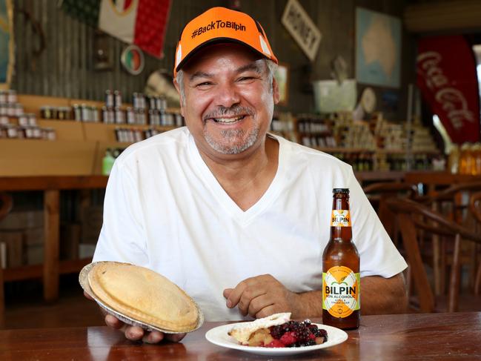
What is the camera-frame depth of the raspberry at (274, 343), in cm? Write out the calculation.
Edge pixels: (264, 345), (285, 345)
True size across the view ≈ 3.2 cm
Apparent size = 285 - 264 = 21 px
Focal length ≈ 670 px
Depth = focal length × true size / apparent size = 670 × 3.2 / 21 = 102.1 cm
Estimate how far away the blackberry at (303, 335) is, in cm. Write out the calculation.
Edge pixels: (295, 334), (312, 334)
True size across the view ≈ 2.8 cm
Apparent size = 312 - 295 = 17 px
Depth = focal length × true size / apparent size = 670 × 2.8 / 17 = 110.4 cm
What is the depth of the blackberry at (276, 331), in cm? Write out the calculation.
Edge pixels: (269, 330), (285, 330)
True size across the view ≈ 2.6 cm
Apparent size = 285 - 269 = 16 px
Depth = focal length × true size / apparent size = 670 × 2.6 / 16 = 108.9 cm
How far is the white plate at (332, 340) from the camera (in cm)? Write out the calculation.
Edge pixels: (205, 337), (346, 340)
True size across the view ≈ 22.8 cm
Apparent size = √((346 - 205)² + (340 - 337)²) = 141 px
Depth = focal length × true size / apparent size = 670 × 22.8 / 141 = 108.3 cm
